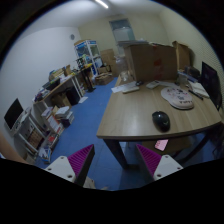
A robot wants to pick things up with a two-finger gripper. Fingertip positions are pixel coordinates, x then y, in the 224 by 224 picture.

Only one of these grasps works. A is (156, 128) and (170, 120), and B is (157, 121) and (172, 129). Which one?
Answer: A

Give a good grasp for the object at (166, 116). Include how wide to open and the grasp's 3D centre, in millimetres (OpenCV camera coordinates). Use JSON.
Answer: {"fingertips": [[153, 127], [171, 120]], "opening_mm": 89, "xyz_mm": [203, 48, 304]}

